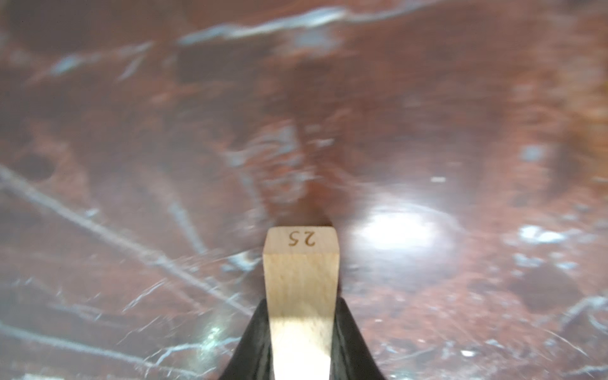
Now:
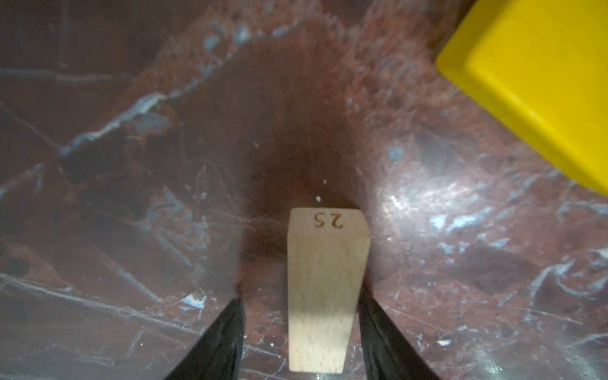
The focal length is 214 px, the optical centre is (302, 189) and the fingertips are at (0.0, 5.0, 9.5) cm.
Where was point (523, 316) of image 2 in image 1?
[546, 339]
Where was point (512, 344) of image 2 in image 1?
[523, 365]
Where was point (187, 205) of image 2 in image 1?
[302, 148]
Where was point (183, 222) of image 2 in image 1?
[285, 166]
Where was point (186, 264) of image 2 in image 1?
[260, 216]
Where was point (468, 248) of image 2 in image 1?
[538, 264]
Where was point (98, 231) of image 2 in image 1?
[175, 150]
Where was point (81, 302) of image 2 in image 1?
[99, 234]
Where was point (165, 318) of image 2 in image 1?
[197, 274]
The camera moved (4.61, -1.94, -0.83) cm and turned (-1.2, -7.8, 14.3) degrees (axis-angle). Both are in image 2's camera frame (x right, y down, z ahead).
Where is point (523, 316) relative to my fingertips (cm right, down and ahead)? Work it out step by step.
In image 1: (546, 339)
Lens distortion: small
Corrected for the turn = (546, 339) rotated by (1.2, 7.8, -14.3) degrees = (660, 282)
Shift in x = 660 - 523 = 137 px
Pixels from centre = 660 - 302 = 358 px
Depth = (focal length · move right - pixels from centre · move ahead) / shift = (214 · 4.61 - 358 · (-0.83)) / 137 = (986.54 - (-297.14)) / 137 = 1283.68 / 137 = 9.4 cm
Right of the camera ≈ 9.8 cm
Down from the camera ≈ 5.2 cm
From the fingertips = (right, down, depth) - fingertips = (9.8, 5.2, 9.4) - (0.0, 5.0, 9.5) = (9.8, 0.2, -0.1) cm
Between the fingers? no
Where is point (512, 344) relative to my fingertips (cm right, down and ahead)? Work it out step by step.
In image 1: (523, 365)
Lens distortion: small
Corrected for the turn = (523, 365) rotated by (1.2, 7.8, -14.3) degrees = (635, 316)
Shift in x = 635 - 512 = 123 px
Pixels from centre = 635 - 302 = 333 px
Depth = (focal length · move right - pixels from centre · move ahead) / shift = (214 · 4.61 - 333 · (-0.83)) / 123 = (986.54 - (-276.39)) / 123 = 1262.93 / 123 = 10.3 cm
Right of the camera ≈ 10.2 cm
Down from the camera ≈ 7.1 cm
From the fingertips = (right, down, depth) - fingertips = (10.2, 7.1, 10.3) - (0.0, 5.0, 9.5) = (10.2, 2.1, 0.8) cm
Between the fingers? no
